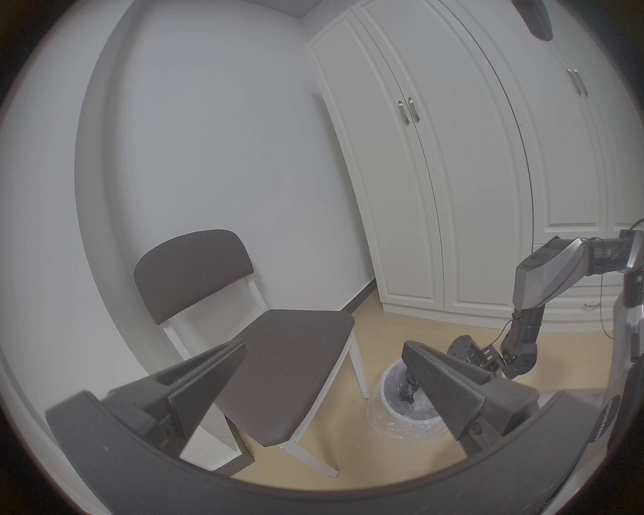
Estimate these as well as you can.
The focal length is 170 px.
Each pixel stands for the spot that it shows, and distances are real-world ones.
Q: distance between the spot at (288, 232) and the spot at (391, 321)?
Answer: 31.7 inches.
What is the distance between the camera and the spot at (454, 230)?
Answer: 24.5 inches.
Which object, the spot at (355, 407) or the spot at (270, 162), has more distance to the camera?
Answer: The spot at (270, 162).
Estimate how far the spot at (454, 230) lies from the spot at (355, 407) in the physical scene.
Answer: 33.0 inches.
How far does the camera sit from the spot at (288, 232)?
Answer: 34.4 inches.
